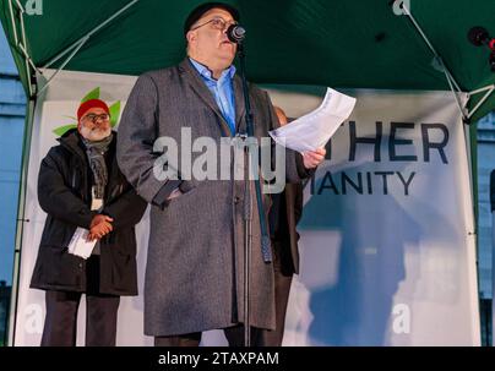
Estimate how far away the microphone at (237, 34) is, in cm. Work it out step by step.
Edges: (226, 33), (246, 33)
Actual span across the line of sight ≈ 8.0 cm
Apparent span = 246 - 226 = 20 px
Focal length ≈ 770 px
Depth = focal length · actual span / apparent span = 770 · 8.0 / 20 = 308.0 cm
